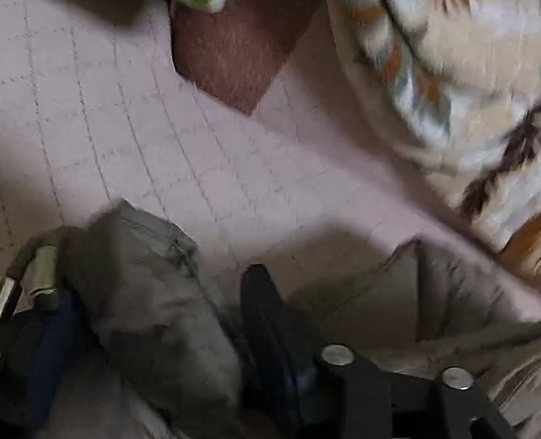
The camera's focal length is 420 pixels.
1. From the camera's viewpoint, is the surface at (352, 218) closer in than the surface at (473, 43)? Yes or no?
no
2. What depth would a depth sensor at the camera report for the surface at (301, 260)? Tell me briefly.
Maybe 32.5 centimeters.
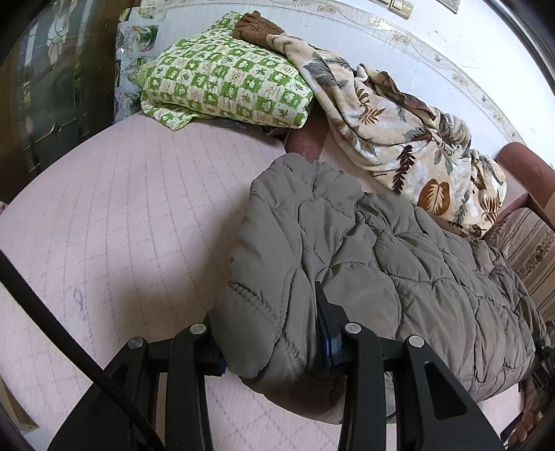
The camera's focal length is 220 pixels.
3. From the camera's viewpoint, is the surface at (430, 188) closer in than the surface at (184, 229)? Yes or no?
no
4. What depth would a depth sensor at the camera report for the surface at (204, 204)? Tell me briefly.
Maybe 32.9 centimeters.
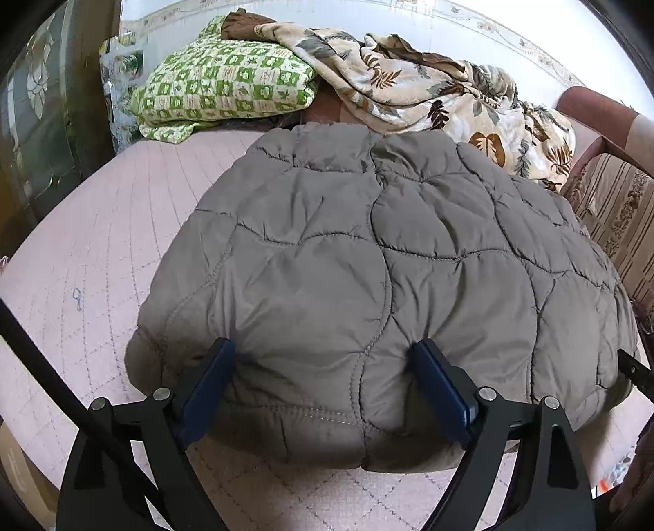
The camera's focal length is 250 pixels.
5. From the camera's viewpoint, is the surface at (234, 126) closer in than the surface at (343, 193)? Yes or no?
no
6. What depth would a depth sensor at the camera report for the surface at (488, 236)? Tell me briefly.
Maybe 13.2 centimeters.
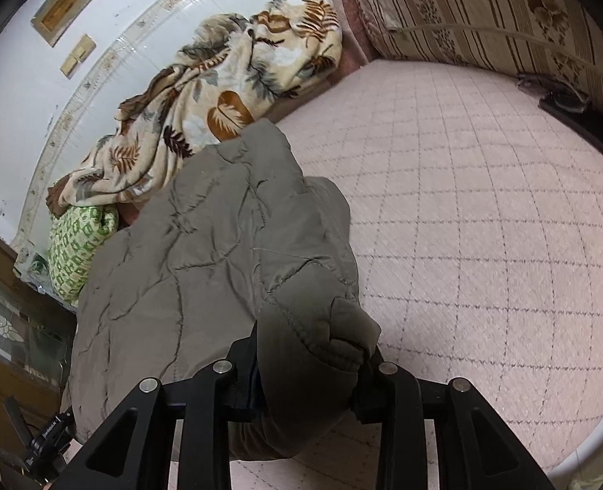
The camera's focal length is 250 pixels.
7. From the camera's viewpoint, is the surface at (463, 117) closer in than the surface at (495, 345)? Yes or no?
no
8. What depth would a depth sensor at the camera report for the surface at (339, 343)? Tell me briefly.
Maybe 7.8 centimeters.
